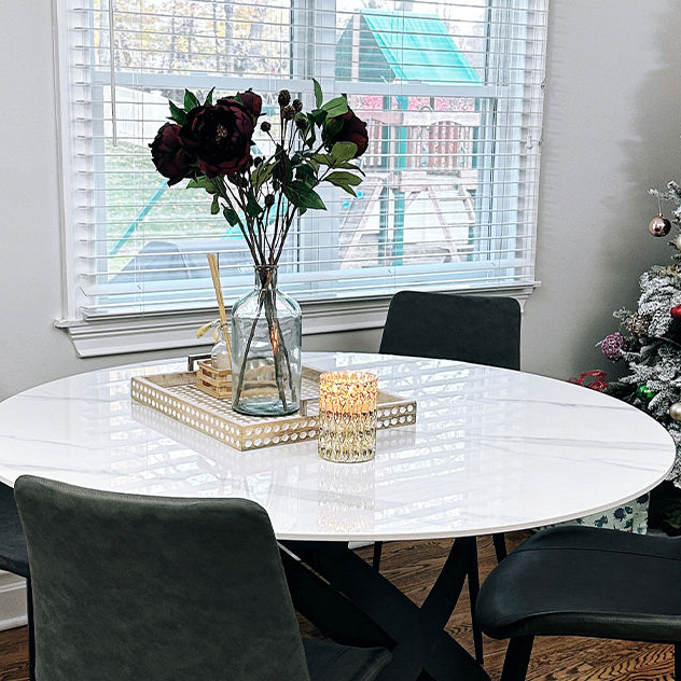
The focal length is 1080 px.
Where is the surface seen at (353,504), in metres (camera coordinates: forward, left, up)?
(1.59, -0.02, -0.24)

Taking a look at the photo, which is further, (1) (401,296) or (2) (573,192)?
(2) (573,192)

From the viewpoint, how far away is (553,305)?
381 centimetres

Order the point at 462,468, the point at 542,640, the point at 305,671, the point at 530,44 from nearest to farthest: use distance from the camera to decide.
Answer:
1. the point at 305,671
2. the point at 462,468
3. the point at 542,640
4. the point at 530,44

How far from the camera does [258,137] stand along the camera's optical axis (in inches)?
122

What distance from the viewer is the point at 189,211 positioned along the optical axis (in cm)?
302

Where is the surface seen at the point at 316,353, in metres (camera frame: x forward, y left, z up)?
(2.71, 0.06, -0.03)

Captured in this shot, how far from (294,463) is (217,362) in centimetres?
43

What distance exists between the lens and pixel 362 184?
11.1 ft

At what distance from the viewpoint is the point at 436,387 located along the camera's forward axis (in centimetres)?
238

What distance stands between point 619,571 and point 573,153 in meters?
2.06

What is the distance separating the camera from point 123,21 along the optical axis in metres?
2.83

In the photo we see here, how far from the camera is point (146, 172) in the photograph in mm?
2927

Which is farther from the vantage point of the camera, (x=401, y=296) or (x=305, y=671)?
(x=401, y=296)

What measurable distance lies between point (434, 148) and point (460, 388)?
4.34ft

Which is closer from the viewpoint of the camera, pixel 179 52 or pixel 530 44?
pixel 179 52

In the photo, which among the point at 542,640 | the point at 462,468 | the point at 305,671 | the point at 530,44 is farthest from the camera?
the point at 530,44

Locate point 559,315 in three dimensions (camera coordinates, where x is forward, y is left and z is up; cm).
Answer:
(383, -76, 9)

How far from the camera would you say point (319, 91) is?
1.97m

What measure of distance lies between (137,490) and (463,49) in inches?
90.1

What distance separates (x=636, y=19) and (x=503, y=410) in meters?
2.12

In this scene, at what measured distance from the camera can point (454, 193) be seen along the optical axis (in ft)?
11.7

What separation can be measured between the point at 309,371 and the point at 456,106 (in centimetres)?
152
